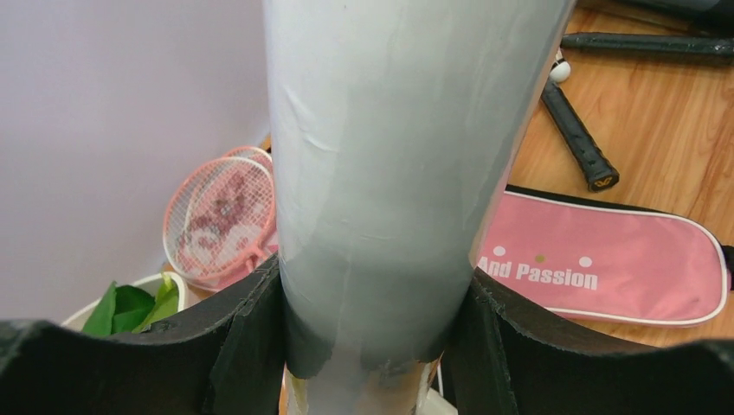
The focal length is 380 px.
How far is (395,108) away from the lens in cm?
6.1

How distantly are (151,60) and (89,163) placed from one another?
0.181 metres

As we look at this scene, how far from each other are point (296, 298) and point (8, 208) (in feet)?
2.030

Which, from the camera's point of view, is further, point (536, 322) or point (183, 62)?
point (183, 62)

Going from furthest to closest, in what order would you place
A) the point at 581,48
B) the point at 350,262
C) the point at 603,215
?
the point at 581,48 → the point at 603,215 → the point at 350,262

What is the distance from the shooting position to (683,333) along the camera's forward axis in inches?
11.73

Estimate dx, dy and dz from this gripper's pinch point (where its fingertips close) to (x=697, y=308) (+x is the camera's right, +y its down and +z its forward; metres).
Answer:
(0.250, 0.057, 0.135)

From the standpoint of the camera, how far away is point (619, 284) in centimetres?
31.6

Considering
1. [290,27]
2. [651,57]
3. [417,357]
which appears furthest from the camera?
[651,57]

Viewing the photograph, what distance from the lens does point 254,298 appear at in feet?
0.309

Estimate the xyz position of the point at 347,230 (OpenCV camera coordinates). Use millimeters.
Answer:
(-5, 4, 77)

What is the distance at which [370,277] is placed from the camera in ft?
0.272

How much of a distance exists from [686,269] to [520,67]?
34.1 cm

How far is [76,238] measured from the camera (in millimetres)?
563

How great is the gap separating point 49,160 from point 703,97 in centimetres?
80.8

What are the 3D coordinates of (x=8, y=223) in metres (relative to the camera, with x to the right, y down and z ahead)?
(-0.496, 0.017, 0.503)

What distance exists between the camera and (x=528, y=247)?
368 millimetres

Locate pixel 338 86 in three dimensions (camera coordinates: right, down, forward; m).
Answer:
(-0.006, -0.020, 0.061)

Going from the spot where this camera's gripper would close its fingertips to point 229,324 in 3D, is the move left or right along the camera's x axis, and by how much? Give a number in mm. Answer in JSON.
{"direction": "left", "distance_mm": 31}

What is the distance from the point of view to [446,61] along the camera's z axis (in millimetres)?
57

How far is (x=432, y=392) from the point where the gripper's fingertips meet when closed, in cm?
23.7

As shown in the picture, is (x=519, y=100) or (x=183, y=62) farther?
(x=183, y=62)

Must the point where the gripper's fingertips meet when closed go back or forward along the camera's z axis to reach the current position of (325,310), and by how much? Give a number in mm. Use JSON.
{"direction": "back", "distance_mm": 56}

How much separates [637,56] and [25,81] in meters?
0.764

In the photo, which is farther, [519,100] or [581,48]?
[581,48]

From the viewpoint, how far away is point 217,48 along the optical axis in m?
0.628

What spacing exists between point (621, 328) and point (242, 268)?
0.114m
